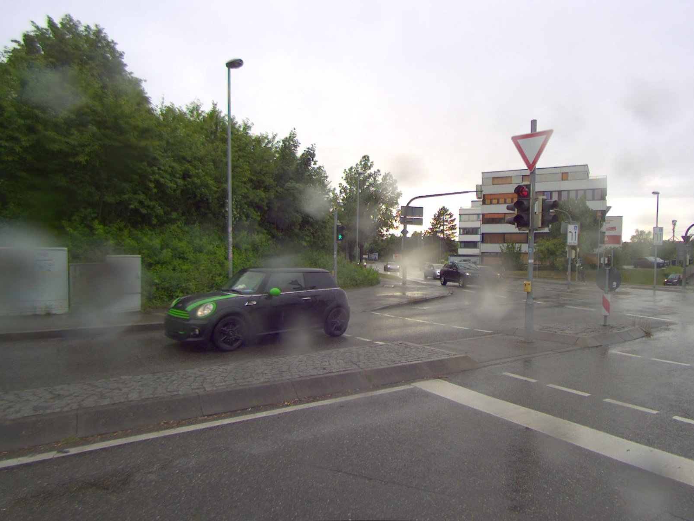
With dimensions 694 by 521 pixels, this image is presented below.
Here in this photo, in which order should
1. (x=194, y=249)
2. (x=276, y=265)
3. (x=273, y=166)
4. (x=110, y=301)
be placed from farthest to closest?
(x=273, y=166), (x=276, y=265), (x=194, y=249), (x=110, y=301)

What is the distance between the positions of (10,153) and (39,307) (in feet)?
15.8

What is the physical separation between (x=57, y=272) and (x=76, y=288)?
1.78ft

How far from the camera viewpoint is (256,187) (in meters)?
19.7

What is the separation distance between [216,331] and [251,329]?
2.14 feet

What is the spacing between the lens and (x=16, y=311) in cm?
1044

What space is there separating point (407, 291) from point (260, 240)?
736 cm

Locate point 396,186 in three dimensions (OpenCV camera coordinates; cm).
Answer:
(584, -833, 5009)

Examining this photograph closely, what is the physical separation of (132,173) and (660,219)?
3965 centimetres

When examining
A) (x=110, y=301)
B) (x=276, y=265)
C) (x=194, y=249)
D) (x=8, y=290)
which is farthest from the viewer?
(x=276, y=265)

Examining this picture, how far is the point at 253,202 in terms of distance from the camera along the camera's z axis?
72.4ft

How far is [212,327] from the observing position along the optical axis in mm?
8011

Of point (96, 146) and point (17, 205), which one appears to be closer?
point (17, 205)

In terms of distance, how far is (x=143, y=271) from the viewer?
1377 cm

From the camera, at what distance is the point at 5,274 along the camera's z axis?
1027 cm

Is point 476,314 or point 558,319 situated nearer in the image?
point 558,319

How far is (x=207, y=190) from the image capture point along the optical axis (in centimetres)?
1841

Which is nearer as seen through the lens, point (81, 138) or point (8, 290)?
point (8, 290)

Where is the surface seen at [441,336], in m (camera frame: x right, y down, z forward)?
(1.96, 1.50, 8.69)

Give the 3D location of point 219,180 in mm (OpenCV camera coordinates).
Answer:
(-5669, -3433, 19463)

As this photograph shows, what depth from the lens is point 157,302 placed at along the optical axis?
12.7 meters

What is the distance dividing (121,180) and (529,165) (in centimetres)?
1251

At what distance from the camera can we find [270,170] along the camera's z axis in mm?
23402
